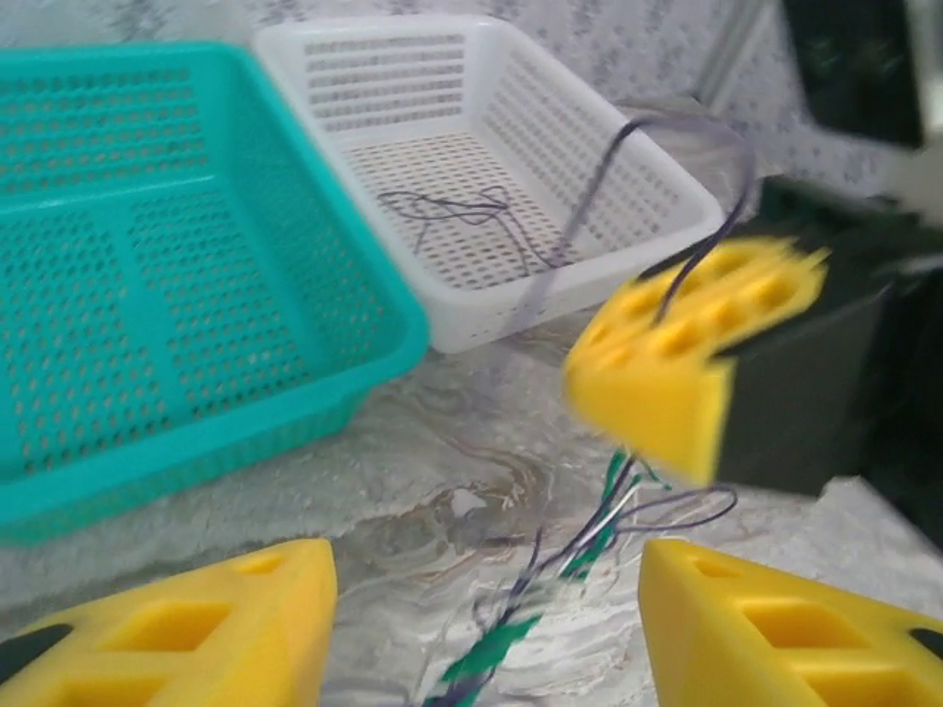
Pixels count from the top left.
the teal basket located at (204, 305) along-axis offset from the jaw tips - 31.9 cm.
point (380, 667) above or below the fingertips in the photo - Below.
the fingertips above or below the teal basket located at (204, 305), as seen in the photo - Below.
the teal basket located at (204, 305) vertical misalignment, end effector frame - 7.6 cm down.
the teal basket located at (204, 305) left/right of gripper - Left.
